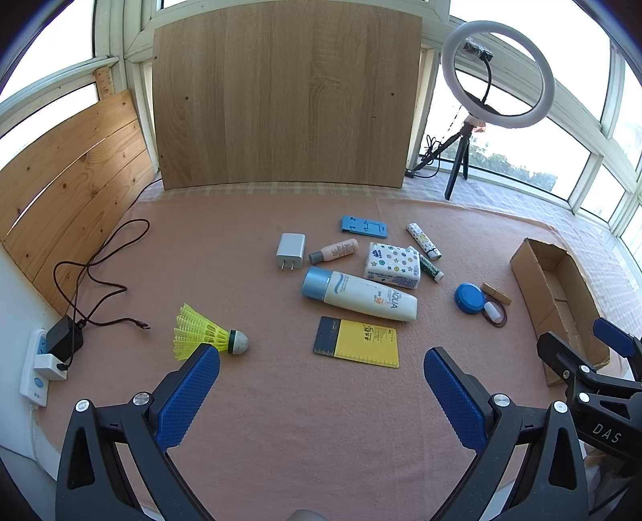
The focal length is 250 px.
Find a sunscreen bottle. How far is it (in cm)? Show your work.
Location: (359, 295)
Opposite edges: (304, 280), (416, 309)
Apparent size = sqrt((416 - 304)^2 + (309 - 280)^2) = 116 px
Real size: about 14.2 cm
Distance from the camera = focal length * real size / apparent size = 250 * 14.2 / 116 = 30.6 cm
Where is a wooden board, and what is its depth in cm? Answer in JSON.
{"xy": [281, 96], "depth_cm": 37.7}
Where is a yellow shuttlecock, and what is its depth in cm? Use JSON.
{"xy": [209, 336], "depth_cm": 23.0}
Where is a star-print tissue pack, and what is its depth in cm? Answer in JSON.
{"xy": [392, 265], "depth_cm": 31.8}
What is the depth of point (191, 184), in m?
0.477
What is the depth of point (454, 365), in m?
0.085
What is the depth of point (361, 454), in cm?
19.3
